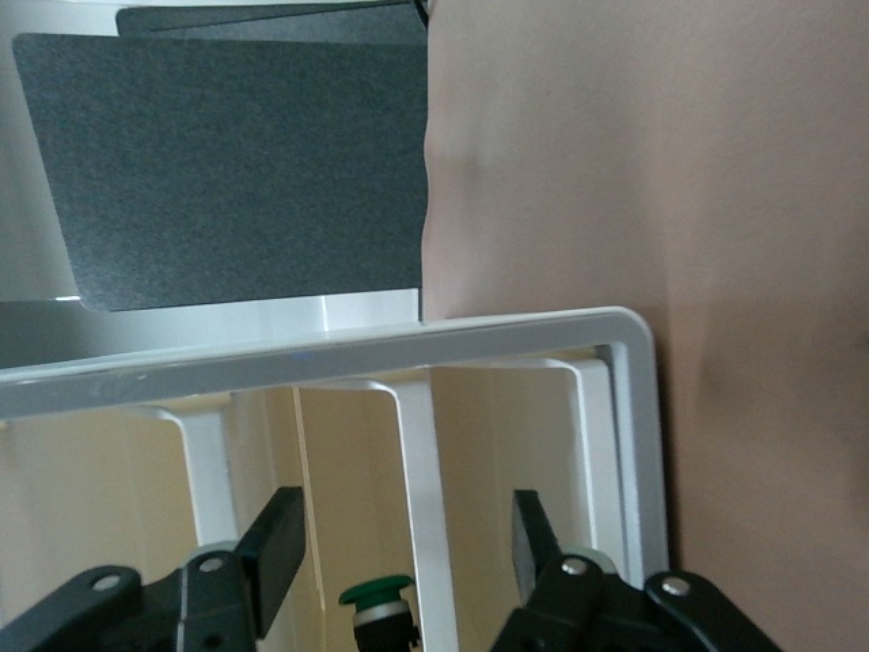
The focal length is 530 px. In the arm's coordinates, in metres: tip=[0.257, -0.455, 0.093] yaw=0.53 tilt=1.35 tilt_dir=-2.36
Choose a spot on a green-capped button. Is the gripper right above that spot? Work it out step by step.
Green-capped button: at (378, 591)
Where the gripper would land: (686, 480)
Error right in the picture ≈ -0.044 m
Error up in the picture ≈ -0.065 m
Picture right, in the arm's axes = (cos(yaw), sin(yaw)) = (cos(0.53), sin(0.53)) = (0.863, 0.506)
Picture up, in the arm's axes = (-sin(yaw), cos(yaw)) = (-0.506, 0.863)
Move = error right × picture right + error up × picture up = -0.044 × (0.863, 0.506) + (-0.065) × (-0.506, 0.863) = (-0.005, -0.078) m
Target = tip + move = (0.257, -0.455) + (-0.005, -0.078) = (0.252, -0.533) m
Distance to move = √((-0.005)² + (-0.078)²) = 0.078 m
Lined up (within 0.02 m)? 0.078 ≥ 0.02, so no
